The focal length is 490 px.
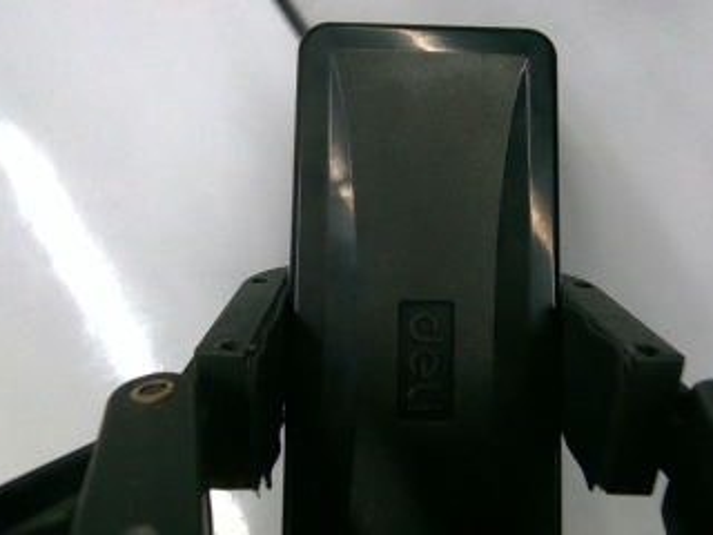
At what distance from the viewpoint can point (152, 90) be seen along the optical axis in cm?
12.2

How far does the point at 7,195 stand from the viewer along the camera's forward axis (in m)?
0.118

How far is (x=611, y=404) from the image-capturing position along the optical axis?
64 millimetres

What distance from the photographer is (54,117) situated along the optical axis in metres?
0.120

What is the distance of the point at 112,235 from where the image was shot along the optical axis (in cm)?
11.8

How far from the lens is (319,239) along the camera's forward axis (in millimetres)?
78

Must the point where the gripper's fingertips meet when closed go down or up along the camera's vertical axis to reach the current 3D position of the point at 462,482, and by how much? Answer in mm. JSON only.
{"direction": "down", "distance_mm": 26}

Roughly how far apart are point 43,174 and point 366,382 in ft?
0.322

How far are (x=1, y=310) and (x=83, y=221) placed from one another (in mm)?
28

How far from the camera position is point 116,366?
4.51 inches

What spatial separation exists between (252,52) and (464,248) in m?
0.082

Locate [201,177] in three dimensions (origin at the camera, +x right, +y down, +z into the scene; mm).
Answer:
(-38, -22, 119)

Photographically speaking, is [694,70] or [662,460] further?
[694,70]

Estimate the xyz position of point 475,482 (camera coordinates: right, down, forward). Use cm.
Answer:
(1.8, 3.3, 7.3)

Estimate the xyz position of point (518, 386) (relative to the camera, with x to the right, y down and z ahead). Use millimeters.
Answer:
(25, 19, 75)

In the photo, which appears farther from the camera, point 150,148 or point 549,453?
point 150,148

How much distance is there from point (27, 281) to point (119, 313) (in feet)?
0.076

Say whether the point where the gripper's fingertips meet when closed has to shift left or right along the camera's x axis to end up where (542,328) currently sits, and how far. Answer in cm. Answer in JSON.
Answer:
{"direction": "right", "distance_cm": 1.9}

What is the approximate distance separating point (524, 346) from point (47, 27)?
136mm

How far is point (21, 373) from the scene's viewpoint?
4.49 inches

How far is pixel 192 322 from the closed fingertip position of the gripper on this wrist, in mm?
50

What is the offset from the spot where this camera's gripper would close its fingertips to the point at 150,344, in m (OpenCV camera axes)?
(-0.059, 0.012, 0.003)

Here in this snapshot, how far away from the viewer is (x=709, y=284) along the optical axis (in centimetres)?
12.4

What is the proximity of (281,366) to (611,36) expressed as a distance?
4.96 inches

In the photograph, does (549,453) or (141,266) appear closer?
(549,453)
